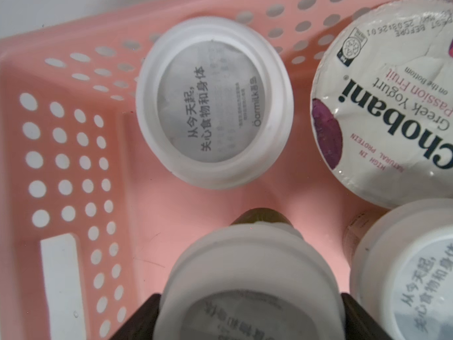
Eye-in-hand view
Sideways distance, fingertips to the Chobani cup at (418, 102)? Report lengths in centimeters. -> right by 8.0
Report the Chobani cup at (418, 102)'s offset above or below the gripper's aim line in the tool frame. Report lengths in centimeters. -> up by 7.0
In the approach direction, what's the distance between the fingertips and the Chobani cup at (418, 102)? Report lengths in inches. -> 1.9
